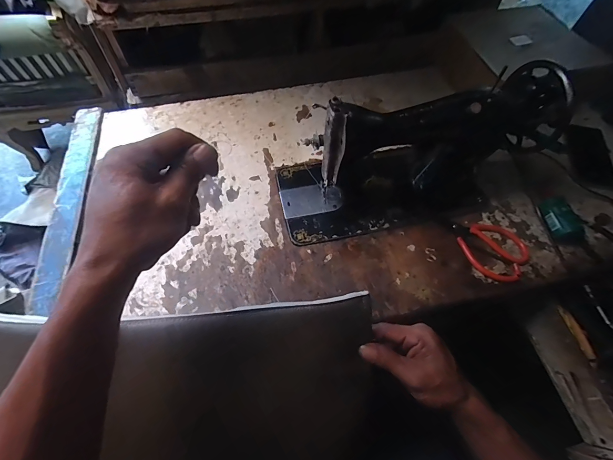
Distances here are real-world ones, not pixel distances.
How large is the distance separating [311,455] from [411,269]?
0.29 m

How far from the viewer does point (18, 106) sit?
135.8 cm

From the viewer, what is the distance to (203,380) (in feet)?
1.09

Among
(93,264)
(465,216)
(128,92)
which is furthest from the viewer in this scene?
(128,92)

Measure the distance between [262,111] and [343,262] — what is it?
401 mm

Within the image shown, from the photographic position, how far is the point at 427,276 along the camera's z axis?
18.83 inches

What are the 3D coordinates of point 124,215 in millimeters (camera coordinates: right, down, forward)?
(-123, -10, 201)

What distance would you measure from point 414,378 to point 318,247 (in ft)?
0.81

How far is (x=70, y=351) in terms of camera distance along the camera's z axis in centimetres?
19.6

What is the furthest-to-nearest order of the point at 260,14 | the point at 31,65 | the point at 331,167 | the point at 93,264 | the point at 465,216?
the point at 31,65
the point at 260,14
the point at 465,216
the point at 331,167
the point at 93,264

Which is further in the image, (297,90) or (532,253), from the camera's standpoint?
(297,90)

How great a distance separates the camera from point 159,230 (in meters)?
0.21

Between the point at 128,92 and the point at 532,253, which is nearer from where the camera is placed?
the point at 532,253

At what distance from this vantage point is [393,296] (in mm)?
457

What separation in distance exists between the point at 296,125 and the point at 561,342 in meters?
0.65

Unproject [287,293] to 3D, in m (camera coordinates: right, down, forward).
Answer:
(-0.029, 0.099, 0.460)

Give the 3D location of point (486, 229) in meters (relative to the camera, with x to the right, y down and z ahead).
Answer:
(0.316, -0.001, 0.521)

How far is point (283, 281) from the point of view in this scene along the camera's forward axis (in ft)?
1.54

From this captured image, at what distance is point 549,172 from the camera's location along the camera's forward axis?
545 mm

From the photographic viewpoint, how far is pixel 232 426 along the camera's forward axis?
349mm

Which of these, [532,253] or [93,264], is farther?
[532,253]

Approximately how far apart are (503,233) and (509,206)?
0.210 feet

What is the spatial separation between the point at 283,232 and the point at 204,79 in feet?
1.53
